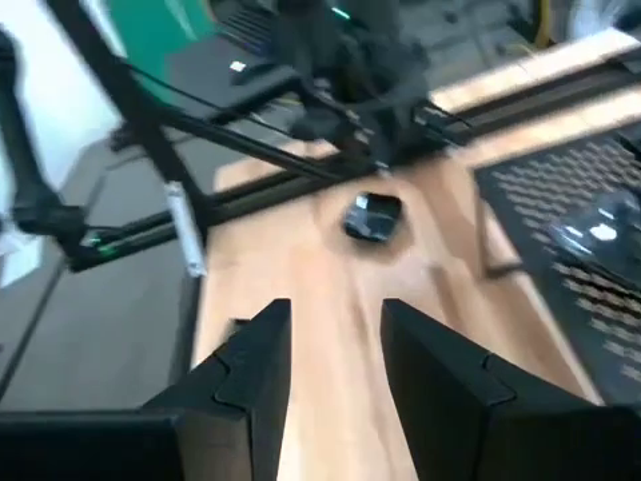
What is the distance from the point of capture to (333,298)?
1.806 feet

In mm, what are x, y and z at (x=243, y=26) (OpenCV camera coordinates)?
(-223, -618, 1232)

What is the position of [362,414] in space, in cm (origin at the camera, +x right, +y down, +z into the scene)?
(4.1, 17.4, 43.4)

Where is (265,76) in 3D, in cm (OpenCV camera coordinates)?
(-12.9, -37.6, 98.9)

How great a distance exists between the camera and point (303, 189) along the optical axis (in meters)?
0.714

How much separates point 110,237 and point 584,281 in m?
0.751

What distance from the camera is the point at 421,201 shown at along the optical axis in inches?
24.60

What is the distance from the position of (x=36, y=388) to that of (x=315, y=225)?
176.7cm

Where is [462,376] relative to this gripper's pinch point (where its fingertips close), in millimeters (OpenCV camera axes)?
(16, 2, -43)

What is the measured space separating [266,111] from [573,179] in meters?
0.742

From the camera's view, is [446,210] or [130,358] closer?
[446,210]

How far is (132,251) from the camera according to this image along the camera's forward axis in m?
0.762

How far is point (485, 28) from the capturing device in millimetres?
2886

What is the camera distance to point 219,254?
2.244ft

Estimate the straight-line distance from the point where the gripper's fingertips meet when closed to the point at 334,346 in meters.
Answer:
0.405

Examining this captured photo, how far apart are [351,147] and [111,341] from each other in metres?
1.738

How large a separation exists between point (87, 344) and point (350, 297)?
175.0cm

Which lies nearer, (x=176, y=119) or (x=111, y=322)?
(x=176, y=119)

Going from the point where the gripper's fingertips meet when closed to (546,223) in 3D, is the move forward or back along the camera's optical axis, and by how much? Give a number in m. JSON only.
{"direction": "forward", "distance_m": 0.227}

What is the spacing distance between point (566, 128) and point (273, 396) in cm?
69.7

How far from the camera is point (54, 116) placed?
322.3cm

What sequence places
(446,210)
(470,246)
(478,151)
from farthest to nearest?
1. (478,151)
2. (446,210)
3. (470,246)

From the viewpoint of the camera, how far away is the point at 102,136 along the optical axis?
11.443ft

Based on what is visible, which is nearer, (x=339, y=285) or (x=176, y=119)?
(x=339, y=285)

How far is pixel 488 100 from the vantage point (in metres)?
0.724

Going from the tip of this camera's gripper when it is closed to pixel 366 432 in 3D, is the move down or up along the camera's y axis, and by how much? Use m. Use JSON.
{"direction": "down", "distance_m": 0.167}

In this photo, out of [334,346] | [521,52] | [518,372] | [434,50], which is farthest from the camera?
[434,50]
